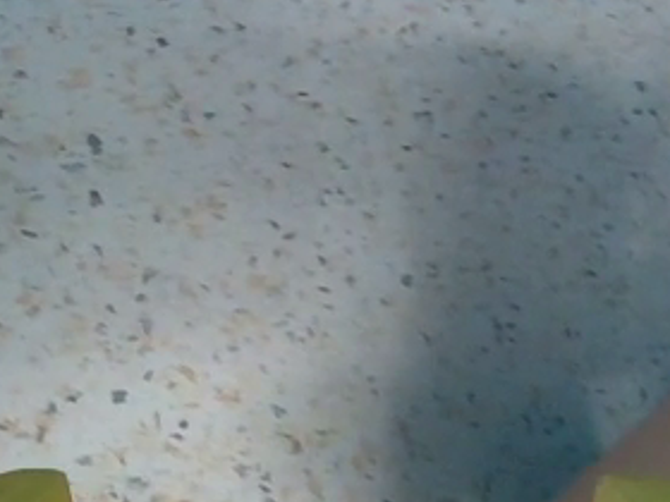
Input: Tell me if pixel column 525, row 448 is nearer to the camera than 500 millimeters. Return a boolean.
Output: True
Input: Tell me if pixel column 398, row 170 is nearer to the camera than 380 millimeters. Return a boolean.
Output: True
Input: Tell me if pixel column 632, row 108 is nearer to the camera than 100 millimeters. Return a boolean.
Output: False
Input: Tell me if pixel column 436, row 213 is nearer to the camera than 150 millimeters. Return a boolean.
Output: False
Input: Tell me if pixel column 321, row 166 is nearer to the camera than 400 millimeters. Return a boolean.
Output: True
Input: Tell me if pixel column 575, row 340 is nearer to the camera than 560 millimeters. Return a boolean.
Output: True
